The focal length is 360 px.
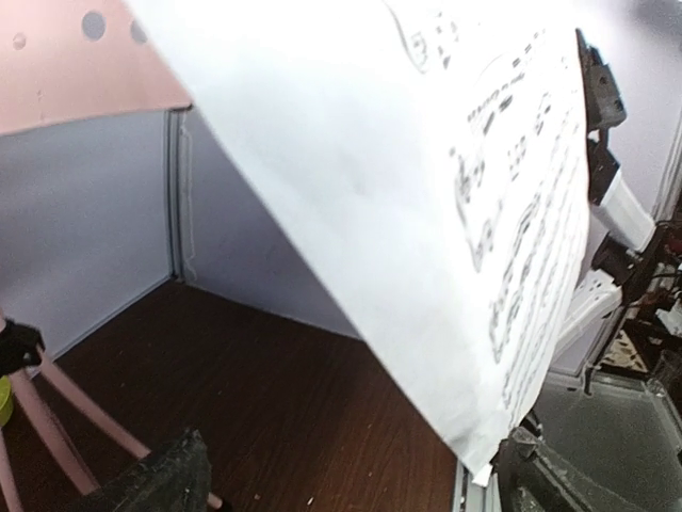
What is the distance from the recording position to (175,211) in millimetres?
799

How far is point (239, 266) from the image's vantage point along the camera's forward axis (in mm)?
828

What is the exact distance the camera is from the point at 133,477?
0.202 feet

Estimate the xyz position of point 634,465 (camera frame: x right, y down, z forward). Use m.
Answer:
(0.525, 0.366, 0.446)

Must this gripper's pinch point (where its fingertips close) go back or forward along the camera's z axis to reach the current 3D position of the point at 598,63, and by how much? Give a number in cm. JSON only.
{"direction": "forward", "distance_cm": 9.9}

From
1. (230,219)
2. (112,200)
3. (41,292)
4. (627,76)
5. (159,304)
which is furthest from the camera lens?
(230,219)

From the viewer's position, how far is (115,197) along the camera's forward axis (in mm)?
623

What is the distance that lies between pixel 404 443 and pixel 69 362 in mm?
601

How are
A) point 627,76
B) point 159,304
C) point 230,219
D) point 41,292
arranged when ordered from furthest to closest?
point 230,219 → point 159,304 → point 41,292 → point 627,76

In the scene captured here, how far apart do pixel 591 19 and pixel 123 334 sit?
1.033m

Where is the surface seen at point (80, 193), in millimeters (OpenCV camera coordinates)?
(-505, -137, 533)

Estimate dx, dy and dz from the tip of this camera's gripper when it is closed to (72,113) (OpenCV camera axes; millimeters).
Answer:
(-158, -140, 56)

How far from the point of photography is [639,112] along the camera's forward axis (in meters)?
0.443

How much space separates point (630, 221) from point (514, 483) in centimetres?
45.1

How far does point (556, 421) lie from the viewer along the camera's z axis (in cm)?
55.3

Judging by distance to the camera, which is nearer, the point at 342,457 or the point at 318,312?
the point at 342,457

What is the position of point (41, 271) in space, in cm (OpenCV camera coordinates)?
(-54.7, 0.8, 47.3)

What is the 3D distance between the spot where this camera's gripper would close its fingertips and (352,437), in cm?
45.5

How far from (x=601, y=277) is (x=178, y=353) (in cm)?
72.0

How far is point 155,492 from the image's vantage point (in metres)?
0.061

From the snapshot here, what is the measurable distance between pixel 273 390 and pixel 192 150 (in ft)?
1.824

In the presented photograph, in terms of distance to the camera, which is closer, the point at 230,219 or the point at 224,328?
the point at 224,328

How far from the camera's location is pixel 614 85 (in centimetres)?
18.9

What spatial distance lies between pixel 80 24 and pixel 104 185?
0.568m

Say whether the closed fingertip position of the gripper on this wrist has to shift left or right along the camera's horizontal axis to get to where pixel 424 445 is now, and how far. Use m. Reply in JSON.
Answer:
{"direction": "right", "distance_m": 0.114}

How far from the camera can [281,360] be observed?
2.080ft

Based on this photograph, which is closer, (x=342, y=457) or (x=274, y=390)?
(x=342, y=457)
